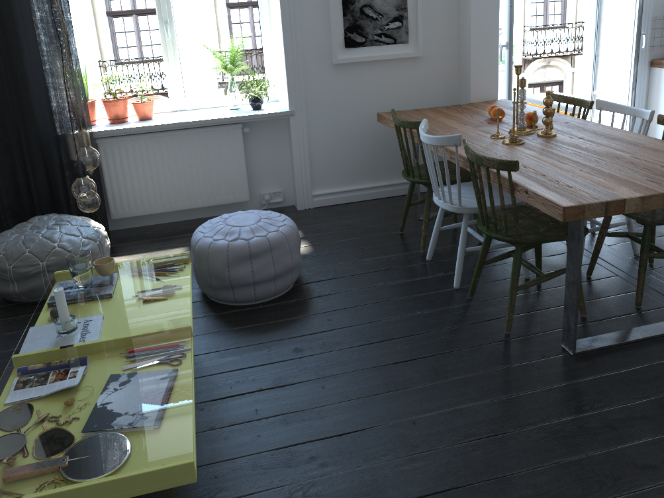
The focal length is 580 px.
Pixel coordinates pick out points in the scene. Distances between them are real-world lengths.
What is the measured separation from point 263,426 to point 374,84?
9.14ft

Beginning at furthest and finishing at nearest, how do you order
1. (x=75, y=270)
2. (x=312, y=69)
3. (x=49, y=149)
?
(x=312, y=69), (x=49, y=149), (x=75, y=270)

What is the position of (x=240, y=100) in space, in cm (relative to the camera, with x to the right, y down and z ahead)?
(-68, -110, 423)

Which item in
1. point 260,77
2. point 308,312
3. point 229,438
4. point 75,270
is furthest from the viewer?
point 260,77

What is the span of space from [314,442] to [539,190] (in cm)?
128

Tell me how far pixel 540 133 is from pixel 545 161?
530mm

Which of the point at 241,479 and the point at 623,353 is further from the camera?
the point at 623,353

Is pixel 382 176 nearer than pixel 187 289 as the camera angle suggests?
Yes

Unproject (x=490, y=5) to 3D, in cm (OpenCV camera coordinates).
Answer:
(114, -174, 401)

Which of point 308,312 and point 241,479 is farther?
point 308,312

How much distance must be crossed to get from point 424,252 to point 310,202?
1183 mm

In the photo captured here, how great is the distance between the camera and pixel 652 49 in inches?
184

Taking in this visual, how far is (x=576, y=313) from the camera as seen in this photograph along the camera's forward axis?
245 cm

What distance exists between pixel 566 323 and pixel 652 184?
26.5 inches

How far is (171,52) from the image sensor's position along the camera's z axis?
4.25 metres

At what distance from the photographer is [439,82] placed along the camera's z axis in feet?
14.3

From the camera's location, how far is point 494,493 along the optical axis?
190 centimetres

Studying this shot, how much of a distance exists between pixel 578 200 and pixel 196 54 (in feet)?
10.4

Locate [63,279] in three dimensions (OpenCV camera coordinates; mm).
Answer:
(-4956, 549, 10940)

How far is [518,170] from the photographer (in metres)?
2.58

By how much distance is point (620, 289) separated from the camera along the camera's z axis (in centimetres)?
301

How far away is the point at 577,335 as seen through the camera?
8.71 ft

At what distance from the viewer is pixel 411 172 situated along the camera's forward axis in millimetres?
3499
